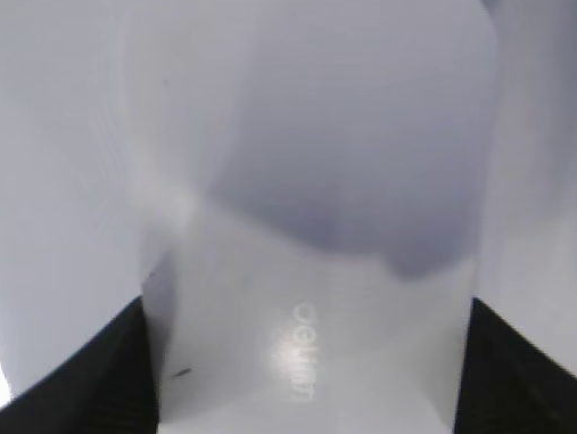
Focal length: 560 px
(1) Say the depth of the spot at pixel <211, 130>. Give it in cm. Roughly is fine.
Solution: 9 centimeters.
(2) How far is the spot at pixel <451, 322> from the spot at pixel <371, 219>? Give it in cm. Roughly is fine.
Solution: 3 centimeters.
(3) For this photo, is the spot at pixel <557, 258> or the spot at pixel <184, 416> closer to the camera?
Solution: The spot at pixel <184, 416>.
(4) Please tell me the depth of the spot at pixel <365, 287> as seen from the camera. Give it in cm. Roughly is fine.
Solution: 10 centimeters.
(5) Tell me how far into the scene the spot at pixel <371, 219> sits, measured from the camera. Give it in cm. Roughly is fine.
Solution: 9 centimeters.
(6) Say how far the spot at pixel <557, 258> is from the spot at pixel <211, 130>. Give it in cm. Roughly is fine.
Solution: 15 centimeters.
